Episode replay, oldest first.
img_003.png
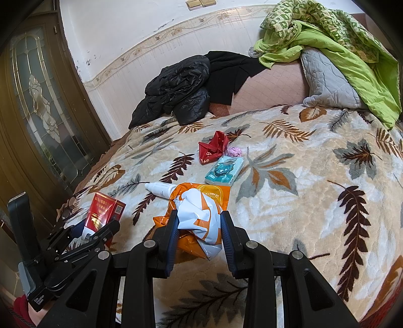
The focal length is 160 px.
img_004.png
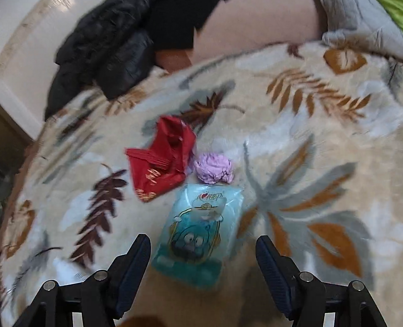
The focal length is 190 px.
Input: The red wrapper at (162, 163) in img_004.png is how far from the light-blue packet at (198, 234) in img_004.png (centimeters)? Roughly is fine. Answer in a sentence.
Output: The real-world distance between the light-blue packet at (198, 234) in img_004.png and the red wrapper at (162, 163) in img_004.png is approximately 8 centimeters.
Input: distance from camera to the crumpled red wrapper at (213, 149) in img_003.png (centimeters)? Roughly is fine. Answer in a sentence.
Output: The camera's distance to the crumpled red wrapper at (213, 149) in img_003.png comes out to 36 centimeters.
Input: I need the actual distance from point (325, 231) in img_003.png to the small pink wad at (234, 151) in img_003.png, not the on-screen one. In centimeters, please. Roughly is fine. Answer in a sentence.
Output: As the crow flies, point (325, 231) in img_003.png to the small pink wad at (234, 151) in img_003.png is 24 centimeters.
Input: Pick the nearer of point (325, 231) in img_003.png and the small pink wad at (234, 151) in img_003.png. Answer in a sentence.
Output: Between point (325, 231) in img_003.png and the small pink wad at (234, 151) in img_003.png, the one that comes first in depth is point (325, 231) in img_003.png.
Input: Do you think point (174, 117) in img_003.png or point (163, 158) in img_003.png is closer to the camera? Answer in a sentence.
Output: Of point (174, 117) in img_003.png and point (163, 158) in img_003.png, nearest the camera position is point (163, 158) in img_003.png.
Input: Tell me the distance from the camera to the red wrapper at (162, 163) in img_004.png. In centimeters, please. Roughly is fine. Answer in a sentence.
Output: Along the camera's viewing axis, the red wrapper at (162, 163) in img_004.png is 18 centimeters out.
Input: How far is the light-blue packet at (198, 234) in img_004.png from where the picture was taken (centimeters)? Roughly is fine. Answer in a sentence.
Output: Judging by eye, the light-blue packet at (198, 234) in img_004.png is 13 centimeters from the camera.
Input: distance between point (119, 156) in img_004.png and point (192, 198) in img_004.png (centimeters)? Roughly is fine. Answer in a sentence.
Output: The direct distance between point (119, 156) in img_004.png and point (192, 198) in img_004.png works out to 16 centimeters.
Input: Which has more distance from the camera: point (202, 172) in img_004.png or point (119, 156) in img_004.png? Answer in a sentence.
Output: Of point (119, 156) in img_004.png and point (202, 172) in img_004.png, the more distant from the viewpoint is point (119, 156) in img_004.png.
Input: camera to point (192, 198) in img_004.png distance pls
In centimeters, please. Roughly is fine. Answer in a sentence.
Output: Looking through the camera, point (192, 198) in img_004.png is about 15 centimeters away.
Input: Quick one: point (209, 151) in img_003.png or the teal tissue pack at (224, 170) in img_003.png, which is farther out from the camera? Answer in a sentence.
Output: In terms of distance to the camera, between the teal tissue pack at (224, 170) in img_003.png and point (209, 151) in img_003.png the larger belongs to point (209, 151) in img_003.png.
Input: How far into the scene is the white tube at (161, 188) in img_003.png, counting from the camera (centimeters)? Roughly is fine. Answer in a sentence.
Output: The z-distance from the camera to the white tube at (161, 188) in img_003.png is 30 centimeters.
